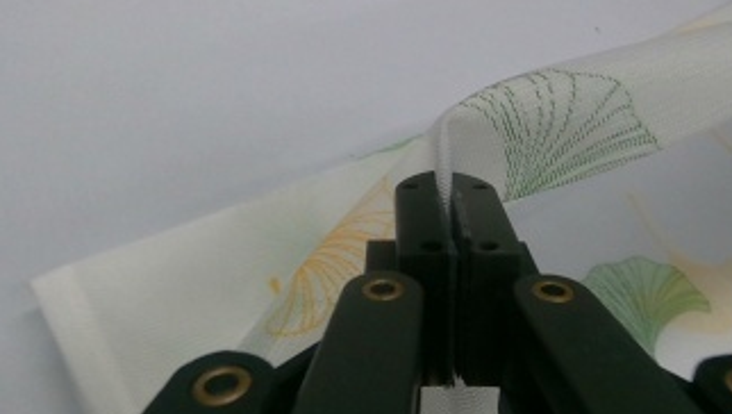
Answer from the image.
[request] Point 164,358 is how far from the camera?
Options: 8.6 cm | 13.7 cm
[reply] 13.7 cm
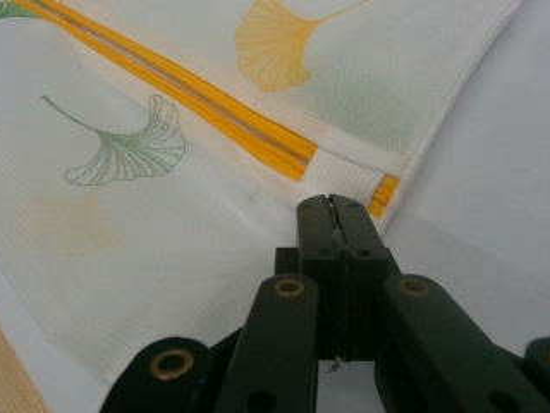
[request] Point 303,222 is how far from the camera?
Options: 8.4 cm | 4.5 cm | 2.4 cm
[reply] 8.4 cm
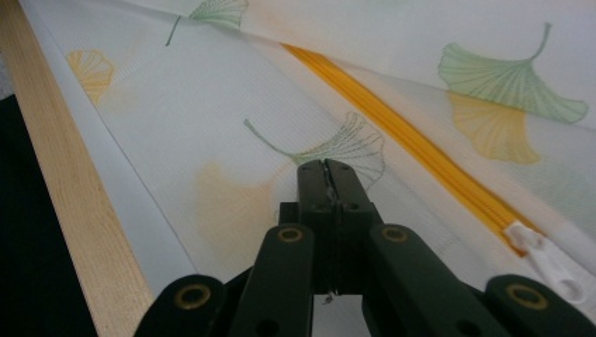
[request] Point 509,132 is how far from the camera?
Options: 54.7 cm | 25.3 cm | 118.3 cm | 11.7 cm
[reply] 11.7 cm
